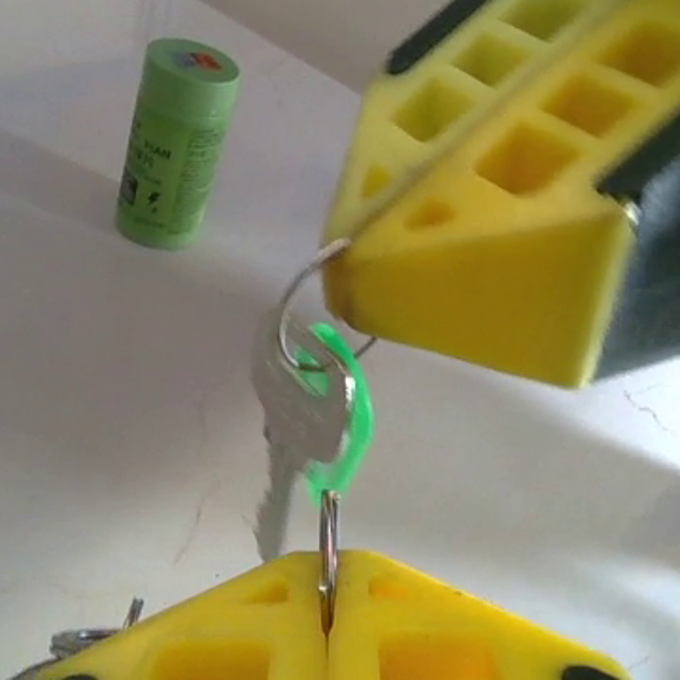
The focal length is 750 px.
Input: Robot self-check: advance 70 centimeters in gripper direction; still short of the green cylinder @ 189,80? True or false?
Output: False.
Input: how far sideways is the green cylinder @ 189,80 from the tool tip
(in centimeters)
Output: Left: 6.7 centimeters.
